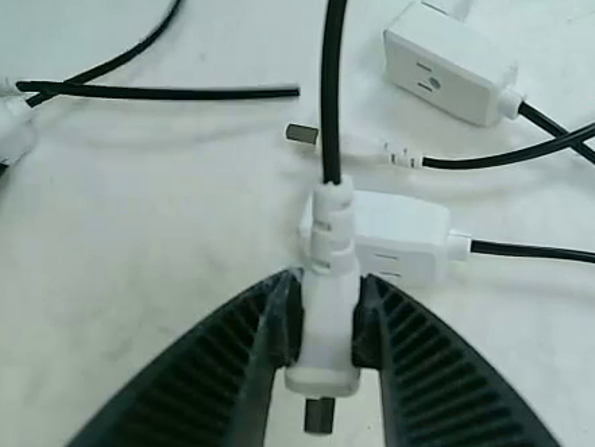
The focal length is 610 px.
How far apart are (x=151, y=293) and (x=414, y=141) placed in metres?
0.116

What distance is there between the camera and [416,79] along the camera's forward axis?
226 millimetres

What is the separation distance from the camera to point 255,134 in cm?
25.4

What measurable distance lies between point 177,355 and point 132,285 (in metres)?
0.144

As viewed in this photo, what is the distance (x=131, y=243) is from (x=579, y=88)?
18.4cm

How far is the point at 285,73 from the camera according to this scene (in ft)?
0.857

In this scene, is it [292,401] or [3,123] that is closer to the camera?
[292,401]

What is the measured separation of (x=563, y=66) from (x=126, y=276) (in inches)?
7.39

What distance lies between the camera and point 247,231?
0.779ft

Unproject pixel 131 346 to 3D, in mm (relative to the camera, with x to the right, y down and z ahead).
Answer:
(-61, 45, 233)

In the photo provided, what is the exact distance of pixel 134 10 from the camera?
0.989 feet

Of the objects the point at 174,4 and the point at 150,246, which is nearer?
the point at 150,246

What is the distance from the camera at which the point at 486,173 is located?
0.218m

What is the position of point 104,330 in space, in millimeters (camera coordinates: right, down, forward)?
(-72, 40, 239)

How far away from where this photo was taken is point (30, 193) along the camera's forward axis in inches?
10.81

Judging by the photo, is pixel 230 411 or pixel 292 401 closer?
pixel 230 411

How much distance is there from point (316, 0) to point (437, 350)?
0.675ft

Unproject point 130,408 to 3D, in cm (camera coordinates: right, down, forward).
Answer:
(-2.5, 2.7, 9.4)

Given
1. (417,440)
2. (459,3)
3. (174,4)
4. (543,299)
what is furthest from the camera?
(174,4)

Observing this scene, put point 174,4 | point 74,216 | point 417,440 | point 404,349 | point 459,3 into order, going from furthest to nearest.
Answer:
point 174,4, point 74,216, point 459,3, point 404,349, point 417,440

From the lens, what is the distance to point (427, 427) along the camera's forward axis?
0.090 metres

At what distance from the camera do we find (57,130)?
0.933 ft

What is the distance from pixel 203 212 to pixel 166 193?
0.77 inches
